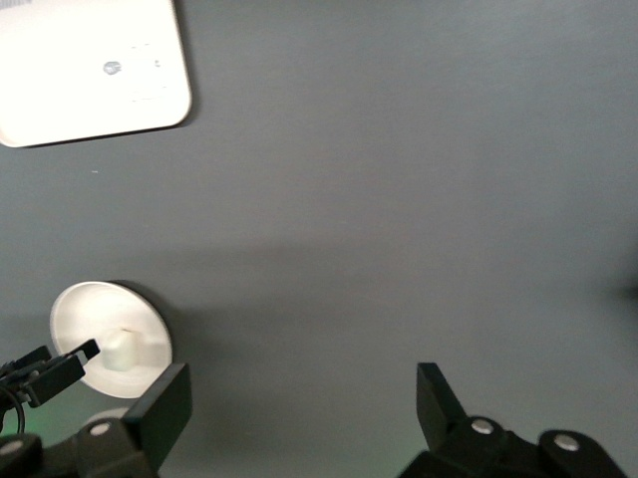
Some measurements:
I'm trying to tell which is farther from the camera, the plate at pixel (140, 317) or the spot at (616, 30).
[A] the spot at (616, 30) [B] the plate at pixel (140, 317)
B
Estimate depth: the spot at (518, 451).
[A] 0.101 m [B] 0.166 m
A
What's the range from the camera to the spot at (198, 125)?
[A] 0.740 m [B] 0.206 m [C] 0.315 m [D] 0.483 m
D
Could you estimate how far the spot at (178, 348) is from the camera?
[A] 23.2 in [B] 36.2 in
A
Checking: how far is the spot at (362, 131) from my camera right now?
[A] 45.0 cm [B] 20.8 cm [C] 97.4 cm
A
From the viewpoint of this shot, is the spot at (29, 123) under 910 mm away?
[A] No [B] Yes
B
